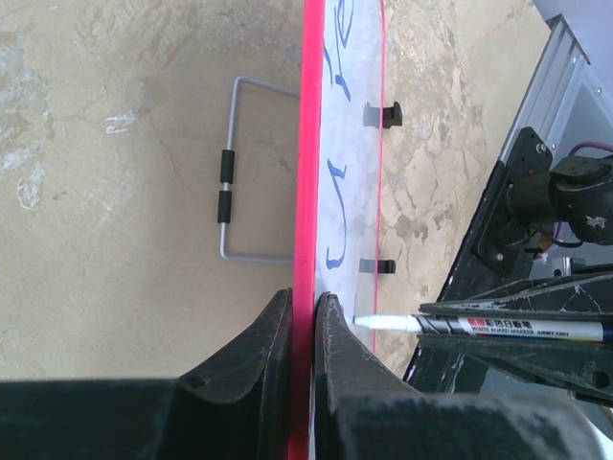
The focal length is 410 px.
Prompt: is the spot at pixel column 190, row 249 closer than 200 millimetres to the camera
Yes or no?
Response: no

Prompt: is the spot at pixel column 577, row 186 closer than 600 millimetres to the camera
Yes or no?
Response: yes

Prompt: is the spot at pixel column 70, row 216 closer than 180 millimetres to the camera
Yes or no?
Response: no

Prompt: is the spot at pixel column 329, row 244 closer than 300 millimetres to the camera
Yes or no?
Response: yes

